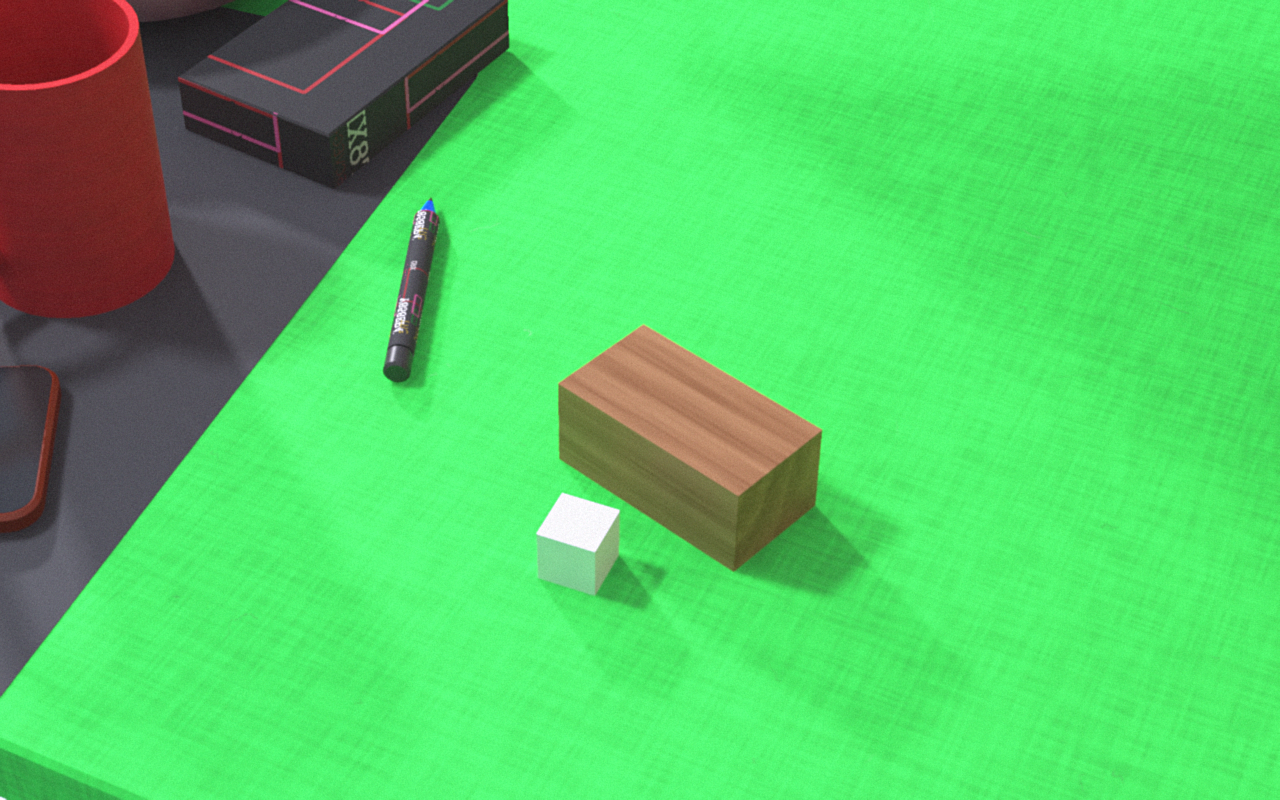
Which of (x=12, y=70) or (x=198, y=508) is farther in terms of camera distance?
(x=12, y=70)

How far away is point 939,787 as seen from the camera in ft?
2.007

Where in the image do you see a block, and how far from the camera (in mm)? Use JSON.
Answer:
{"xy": [689, 445], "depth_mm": 668}

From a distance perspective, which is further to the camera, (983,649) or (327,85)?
(327,85)

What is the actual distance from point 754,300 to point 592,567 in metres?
0.155

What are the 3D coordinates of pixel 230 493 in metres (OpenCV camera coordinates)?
(-0.131, 0.030, 0.696)

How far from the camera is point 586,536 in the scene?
25.86 inches

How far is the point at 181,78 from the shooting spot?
2.721 ft

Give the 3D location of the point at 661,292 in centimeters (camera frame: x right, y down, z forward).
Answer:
(0.8, -3.8, 77.6)

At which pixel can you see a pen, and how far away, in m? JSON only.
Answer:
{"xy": [411, 295], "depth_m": 0.758}

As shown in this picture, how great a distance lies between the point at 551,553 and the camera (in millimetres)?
660

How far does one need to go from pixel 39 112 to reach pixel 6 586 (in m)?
0.155

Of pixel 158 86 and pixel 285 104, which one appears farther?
pixel 158 86

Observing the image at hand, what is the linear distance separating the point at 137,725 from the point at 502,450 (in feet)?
0.505

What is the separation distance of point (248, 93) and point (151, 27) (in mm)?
105

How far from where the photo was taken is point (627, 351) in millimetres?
701

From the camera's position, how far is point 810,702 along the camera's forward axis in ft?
2.081

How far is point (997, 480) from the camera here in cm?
70.6

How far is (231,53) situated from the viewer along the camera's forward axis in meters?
0.842
